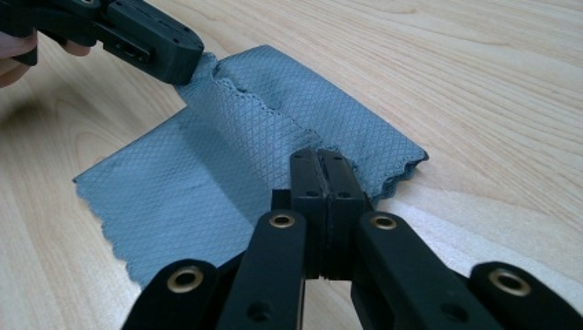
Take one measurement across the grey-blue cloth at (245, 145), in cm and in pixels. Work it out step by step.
Physical span: about 14.6 cm
Edge pixels: (91, 208), (355, 101)
Apparent span = sqrt((355 - 91)^2 + (208 - 101)^2) = 285 px
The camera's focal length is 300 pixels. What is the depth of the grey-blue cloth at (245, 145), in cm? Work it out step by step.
Distance from the camera = focal length * physical span / apparent span = 300 * 14.6 / 285 = 15.4 cm
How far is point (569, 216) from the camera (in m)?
0.124
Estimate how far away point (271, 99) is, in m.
0.162
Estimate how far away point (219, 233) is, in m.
0.133
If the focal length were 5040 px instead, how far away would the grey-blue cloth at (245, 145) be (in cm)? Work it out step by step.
Distance from the camera = focal length * physical span / apparent span = 5040 * 14.6 / 285 = 258.2 cm
